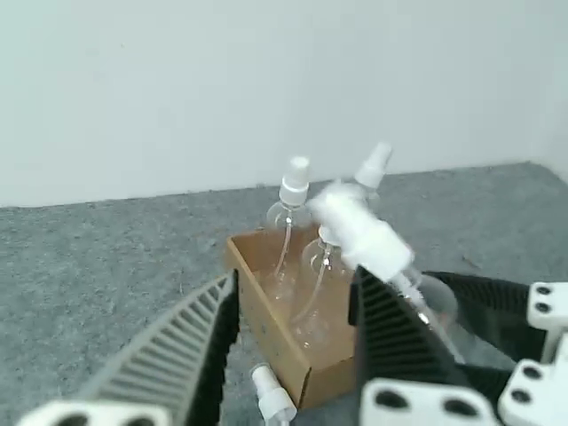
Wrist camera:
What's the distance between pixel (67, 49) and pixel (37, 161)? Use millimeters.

123

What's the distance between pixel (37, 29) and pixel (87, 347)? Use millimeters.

286

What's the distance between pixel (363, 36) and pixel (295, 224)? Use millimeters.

298

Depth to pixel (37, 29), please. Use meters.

0.365

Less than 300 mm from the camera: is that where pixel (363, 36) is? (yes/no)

no

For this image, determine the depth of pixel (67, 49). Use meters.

0.382

